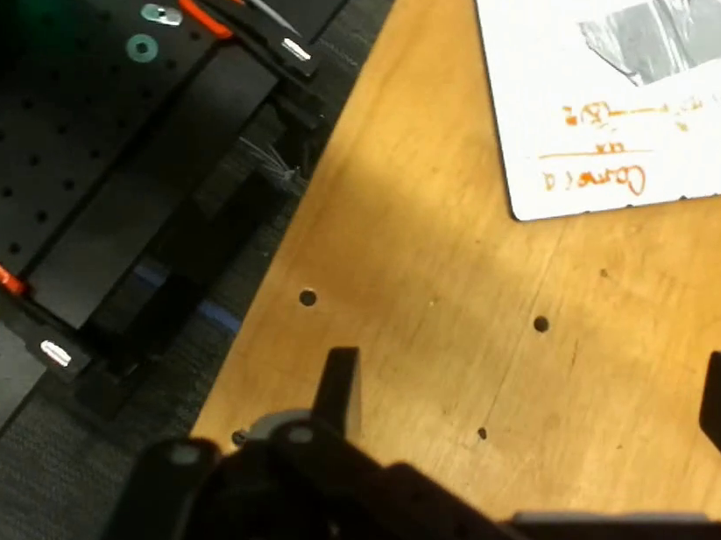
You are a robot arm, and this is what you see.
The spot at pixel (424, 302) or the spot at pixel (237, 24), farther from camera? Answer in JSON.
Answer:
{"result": "spot at pixel (237, 24)"}
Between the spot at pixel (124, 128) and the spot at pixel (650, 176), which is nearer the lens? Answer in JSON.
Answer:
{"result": "spot at pixel (650, 176)"}
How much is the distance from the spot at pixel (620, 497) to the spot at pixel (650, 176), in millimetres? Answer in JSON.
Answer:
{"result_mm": 189}
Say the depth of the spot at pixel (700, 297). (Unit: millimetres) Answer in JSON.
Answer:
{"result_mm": 373}
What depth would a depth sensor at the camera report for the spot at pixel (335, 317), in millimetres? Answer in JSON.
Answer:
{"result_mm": 349}
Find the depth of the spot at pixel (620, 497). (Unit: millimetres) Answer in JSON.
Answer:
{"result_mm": 355}
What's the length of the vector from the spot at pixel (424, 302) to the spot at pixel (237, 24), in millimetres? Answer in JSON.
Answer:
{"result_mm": 229}
